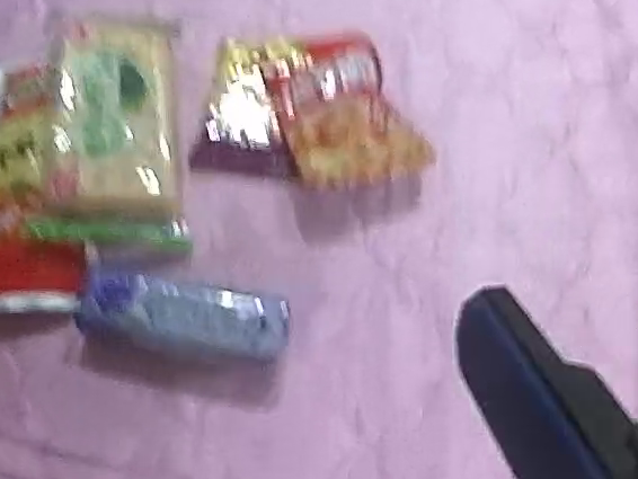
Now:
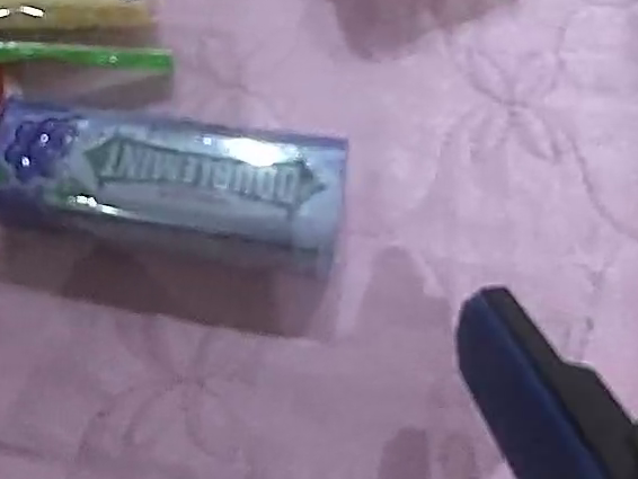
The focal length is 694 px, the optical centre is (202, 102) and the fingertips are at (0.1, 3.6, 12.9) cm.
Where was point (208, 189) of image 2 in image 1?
[209, 324]
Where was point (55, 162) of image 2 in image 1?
[125, 306]
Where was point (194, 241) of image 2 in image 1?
[201, 351]
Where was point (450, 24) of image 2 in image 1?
[367, 220]
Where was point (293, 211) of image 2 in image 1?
[256, 339]
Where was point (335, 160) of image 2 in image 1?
[282, 309]
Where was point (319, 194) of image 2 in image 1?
[271, 330]
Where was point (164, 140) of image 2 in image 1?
[185, 294]
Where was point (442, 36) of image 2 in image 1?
[360, 229]
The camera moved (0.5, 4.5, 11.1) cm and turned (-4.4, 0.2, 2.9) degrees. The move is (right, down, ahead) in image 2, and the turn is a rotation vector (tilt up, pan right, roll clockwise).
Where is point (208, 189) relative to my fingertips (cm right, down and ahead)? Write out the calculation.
In image 1: (209, 324)
Lens distortion: too large to triangulate
Depth by eye ≈ 13.8 cm
Right of the camera = (x − centre x) × depth / focal length = (208 − 202) × 13.8 / 694 = 0.1 cm
Down from the camera = (y − centre y) × depth / focal length = (189 − 102) × 13.8 / 694 = 1.7 cm
Offset = (right, down, depth) − fingertips = (0.1, 1.7, 13.8) − (0.1, 3.6, 12.9) = (0.0, -1.9, 0.9) cm
Would closing now pinch that exact spot? maybe
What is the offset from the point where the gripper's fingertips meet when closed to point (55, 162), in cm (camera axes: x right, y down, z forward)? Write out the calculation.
In image 1: (125, 306)
Lens distortion: too large to triangulate
Depth by eye ≈ 14.4 cm
Right of the camera = (x − centre x) × depth / focal length = (55 − 202) × 14.4 / 694 = -3.1 cm
Down from the camera = (y − centre y) × depth / focal length = (162 − 102) × 14.4 / 694 = 1.2 cm
Offset = (right, down, depth) − fingertips = (-3.1, 1.2, 14.4) − (0.1, 3.6, 12.9) = (-3.2, -2.4, 1.5) cm
Would closing now pinch that exact spot? no
